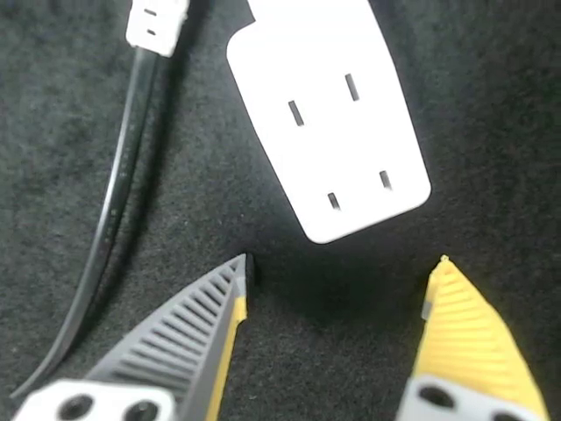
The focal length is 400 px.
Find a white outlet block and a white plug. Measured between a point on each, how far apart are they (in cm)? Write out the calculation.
White outlet block: pixel (329, 114), depth ≈ 8.0 cm
White plug: pixel (156, 19), depth ≈ 8.2 cm
Difference across the image ≈ 4.0 cm
Depth difference = 8.2 - 8.0 = 0.2 cm
Straight-line distance = √(difference across the image² + depth difference²) = √(4.0² + 0.2²) = 4.0 cm
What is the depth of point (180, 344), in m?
0.086
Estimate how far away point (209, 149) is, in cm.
10.3
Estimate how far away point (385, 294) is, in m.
0.120
